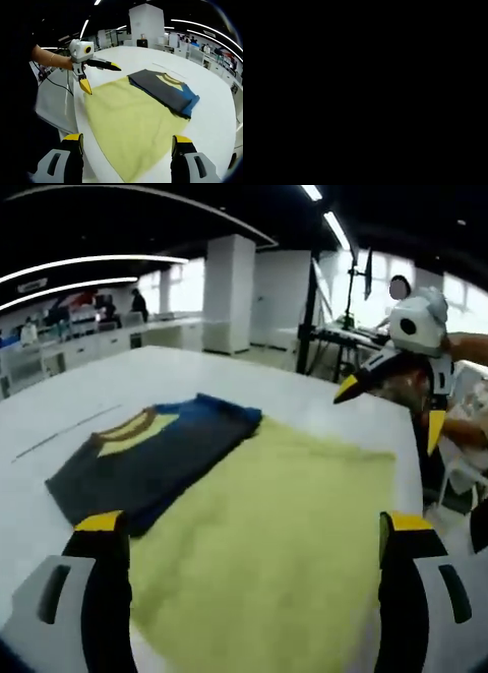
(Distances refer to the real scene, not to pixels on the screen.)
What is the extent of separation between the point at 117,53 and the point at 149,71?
2.381ft

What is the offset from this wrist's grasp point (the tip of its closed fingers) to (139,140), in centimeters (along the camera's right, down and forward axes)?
(2.3, 4.7, 5.0)

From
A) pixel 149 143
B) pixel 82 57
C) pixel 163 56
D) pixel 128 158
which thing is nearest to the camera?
pixel 128 158

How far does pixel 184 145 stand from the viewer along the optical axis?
6.1 centimetres

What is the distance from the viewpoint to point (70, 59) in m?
0.218

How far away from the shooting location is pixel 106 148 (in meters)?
0.167

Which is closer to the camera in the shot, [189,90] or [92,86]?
[189,90]

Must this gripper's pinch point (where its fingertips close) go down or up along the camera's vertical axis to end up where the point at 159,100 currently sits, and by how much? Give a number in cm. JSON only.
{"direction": "up", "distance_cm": 4.8}

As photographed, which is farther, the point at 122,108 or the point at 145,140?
the point at 122,108

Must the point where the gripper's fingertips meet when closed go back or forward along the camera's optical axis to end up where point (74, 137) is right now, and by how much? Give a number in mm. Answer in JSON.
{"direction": "back", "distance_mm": 44}

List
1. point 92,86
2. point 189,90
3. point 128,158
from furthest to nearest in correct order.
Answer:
point 92,86 → point 189,90 → point 128,158

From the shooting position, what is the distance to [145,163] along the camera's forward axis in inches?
5.20

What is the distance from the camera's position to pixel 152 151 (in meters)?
0.151

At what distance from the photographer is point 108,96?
30.8 centimetres

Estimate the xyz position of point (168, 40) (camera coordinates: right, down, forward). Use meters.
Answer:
(1.383, -1.914, 1.889)

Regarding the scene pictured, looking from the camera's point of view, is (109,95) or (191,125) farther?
(109,95)

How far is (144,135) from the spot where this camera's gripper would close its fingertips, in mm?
77

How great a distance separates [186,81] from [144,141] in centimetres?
39.1

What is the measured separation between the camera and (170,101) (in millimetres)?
250

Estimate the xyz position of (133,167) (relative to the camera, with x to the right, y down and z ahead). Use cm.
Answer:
(1.5, 14.9, 12.8)

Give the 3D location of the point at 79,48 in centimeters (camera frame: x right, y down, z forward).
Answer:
(-14.4, -15.4, 18.2)

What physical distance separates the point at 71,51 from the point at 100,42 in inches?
213.45

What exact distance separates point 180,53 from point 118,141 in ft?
8.228

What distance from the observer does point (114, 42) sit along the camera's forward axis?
4.434m

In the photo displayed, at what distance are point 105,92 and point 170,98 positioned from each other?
0.260 m

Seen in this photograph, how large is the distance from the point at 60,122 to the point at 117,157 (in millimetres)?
187

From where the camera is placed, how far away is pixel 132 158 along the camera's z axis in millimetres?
146
